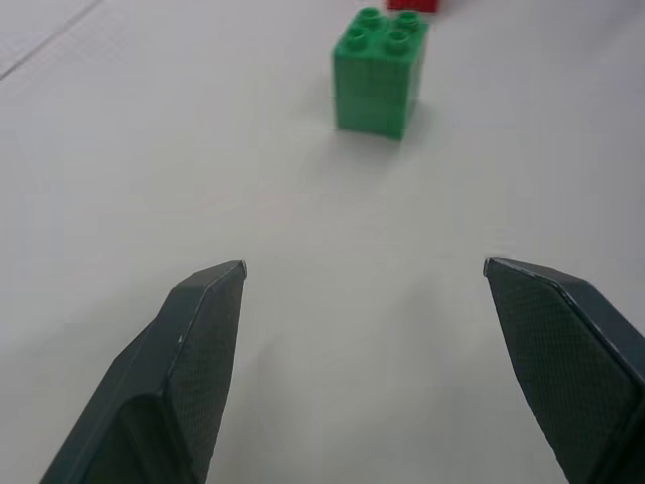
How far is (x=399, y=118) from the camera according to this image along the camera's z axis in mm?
163

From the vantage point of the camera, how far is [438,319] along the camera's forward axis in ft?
0.393

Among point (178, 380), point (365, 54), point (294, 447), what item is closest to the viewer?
point (178, 380)

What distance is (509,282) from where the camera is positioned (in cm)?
8.9

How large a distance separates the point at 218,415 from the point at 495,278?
0.228 feet

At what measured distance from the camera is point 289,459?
0.328ft

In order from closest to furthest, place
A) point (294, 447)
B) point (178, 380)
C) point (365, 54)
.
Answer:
point (178, 380)
point (294, 447)
point (365, 54)

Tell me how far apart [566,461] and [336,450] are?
0.054 meters

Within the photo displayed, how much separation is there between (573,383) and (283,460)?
2.72 inches

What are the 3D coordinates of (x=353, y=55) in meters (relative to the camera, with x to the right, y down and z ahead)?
(0.012, -0.071, 0.149)

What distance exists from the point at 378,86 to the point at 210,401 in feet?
0.428

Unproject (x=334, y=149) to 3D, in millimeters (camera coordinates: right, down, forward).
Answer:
(5, -41, 175)

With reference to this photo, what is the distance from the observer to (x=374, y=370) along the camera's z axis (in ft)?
0.378

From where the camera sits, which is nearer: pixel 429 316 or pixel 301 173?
pixel 429 316

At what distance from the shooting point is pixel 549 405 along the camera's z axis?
0.073 meters

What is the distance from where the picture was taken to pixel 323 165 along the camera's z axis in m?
0.170

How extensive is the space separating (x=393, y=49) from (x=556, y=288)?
0.362 feet

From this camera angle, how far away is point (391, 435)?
0.103 m

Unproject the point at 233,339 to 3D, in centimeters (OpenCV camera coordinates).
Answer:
(-2.0, 2.1, 8.9)

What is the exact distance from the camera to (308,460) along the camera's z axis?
0.101m

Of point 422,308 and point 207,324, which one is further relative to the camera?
point 422,308
